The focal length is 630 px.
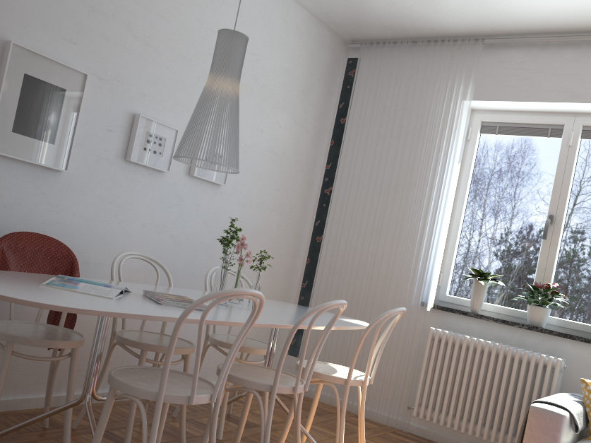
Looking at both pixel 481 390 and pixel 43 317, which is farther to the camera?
pixel 481 390

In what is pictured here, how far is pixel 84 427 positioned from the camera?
10.4 ft

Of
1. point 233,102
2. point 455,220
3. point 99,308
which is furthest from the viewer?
point 455,220

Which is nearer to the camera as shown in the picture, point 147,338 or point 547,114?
point 147,338

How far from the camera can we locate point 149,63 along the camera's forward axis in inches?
144

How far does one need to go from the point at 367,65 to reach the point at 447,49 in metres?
0.67

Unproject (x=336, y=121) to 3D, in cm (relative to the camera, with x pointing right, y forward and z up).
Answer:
(34, 526, 83)

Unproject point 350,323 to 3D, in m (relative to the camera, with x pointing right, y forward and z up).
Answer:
(0.30, 3.36, -0.55)

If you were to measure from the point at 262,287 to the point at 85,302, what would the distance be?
2.77 m

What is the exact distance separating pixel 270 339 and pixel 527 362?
171 centimetres

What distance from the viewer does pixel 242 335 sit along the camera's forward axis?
2.27m

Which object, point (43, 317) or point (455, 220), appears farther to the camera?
point (455, 220)

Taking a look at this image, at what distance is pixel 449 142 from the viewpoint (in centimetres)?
457

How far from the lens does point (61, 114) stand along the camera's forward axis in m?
3.19

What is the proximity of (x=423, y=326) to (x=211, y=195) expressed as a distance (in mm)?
1754

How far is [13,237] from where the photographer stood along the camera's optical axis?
2912 mm

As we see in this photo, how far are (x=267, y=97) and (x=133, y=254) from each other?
5.69ft

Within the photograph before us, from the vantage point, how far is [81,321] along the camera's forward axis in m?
3.49

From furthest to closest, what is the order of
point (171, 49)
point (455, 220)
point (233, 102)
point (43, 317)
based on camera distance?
1. point (455, 220)
2. point (171, 49)
3. point (43, 317)
4. point (233, 102)

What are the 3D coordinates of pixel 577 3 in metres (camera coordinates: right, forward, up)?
(1.71, 3.82, 1.32)

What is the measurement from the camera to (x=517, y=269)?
175 inches

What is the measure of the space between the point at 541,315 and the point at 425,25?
2.21 m

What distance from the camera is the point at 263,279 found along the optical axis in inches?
189
